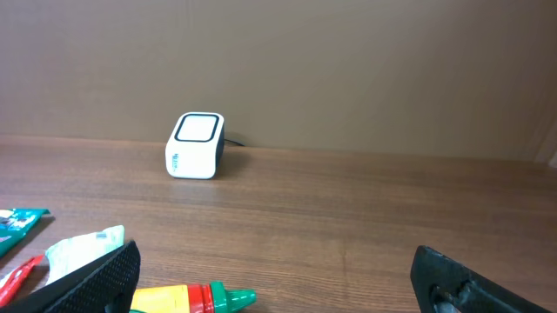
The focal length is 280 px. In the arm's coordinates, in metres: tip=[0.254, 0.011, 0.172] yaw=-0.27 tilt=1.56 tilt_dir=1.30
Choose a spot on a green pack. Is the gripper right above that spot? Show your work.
Green pack: at (18, 218)
Spot straight below the gripper: below the image
Offset right in the image ≈ -0.338 m
Offset up in the image ≈ 0.224 m
Image right, in the arm's axes = (cos(yaw), sin(yaw)) = (cos(-0.27), sin(-0.27)) = (0.964, -0.267)
Image up, in the arm's axes = (-sin(yaw), cos(yaw)) = (0.267, 0.964)
Move = offset right × image right + offset up × image up = -0.338 × (0.964, -0.267) + 0.224 × (0.267, 0.964) = (-0.266, 0.306) m
Target = tip + move = (0.254, 0.011) + (-0.266, 0.306) = (-0.012, 0.317) m
Distance to move = √((-0.266)² + 0.306²) = 0.405 m
Lined up (within 0.02 m)? 0.405 ≥ 0.02, so no
